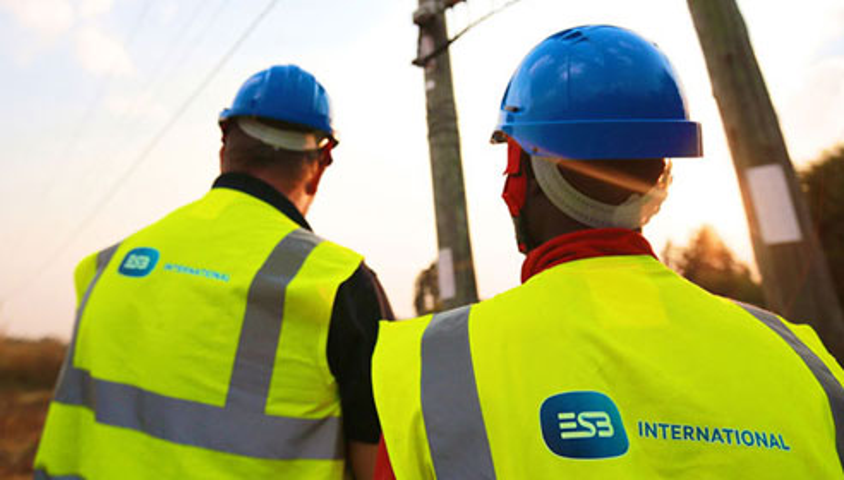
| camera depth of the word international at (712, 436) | 0.71 m |
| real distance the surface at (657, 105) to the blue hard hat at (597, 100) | 0.09 m |
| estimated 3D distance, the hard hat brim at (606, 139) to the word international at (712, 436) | 0.42 m |
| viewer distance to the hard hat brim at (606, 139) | 0.93 m |
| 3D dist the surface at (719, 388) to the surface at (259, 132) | 1.04 m |
